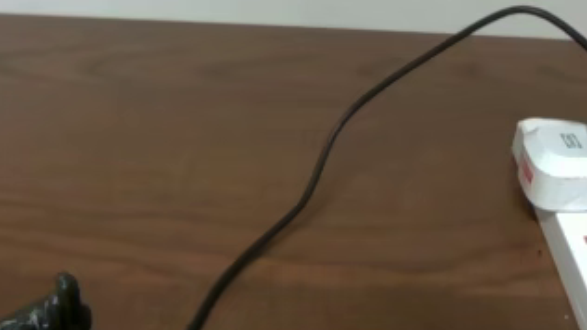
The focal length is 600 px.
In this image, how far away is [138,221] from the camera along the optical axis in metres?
0.380

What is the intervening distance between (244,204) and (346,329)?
0.116m

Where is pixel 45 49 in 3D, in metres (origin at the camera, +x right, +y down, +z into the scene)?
(-0.227, -0.109, 0.589)

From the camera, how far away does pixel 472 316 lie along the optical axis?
11.98 inches

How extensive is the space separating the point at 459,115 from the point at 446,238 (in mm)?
146

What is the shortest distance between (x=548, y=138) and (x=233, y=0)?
37.7 cm

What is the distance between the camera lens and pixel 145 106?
493 mm

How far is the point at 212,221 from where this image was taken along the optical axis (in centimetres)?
37.6

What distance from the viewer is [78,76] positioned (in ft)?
1.772

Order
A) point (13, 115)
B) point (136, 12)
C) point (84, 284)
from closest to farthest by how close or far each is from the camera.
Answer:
1. point (84, 284)
2. point (13, 115)
3. point (136, 12)

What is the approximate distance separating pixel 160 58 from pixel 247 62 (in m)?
0.080

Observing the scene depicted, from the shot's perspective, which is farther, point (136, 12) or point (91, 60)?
point (136, 12)

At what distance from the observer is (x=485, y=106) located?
47.5cm

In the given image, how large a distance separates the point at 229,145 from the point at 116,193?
8.3 cm

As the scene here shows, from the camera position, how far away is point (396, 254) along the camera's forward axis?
0.345 meters

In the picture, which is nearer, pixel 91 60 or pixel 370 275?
pixel 370 275

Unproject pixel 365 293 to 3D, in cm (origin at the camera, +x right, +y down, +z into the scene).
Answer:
(3.9, 6.8, 32.1)

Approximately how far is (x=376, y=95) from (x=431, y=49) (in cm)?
11.0

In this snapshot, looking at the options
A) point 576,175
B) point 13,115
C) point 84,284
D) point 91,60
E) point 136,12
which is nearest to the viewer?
point 576,175

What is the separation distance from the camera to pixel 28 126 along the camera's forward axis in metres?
0.476

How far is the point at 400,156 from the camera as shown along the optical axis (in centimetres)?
42.3

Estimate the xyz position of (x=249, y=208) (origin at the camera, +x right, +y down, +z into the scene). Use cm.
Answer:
(-2.5, 2.6, 38.4)

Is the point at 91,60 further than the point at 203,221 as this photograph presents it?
Yes
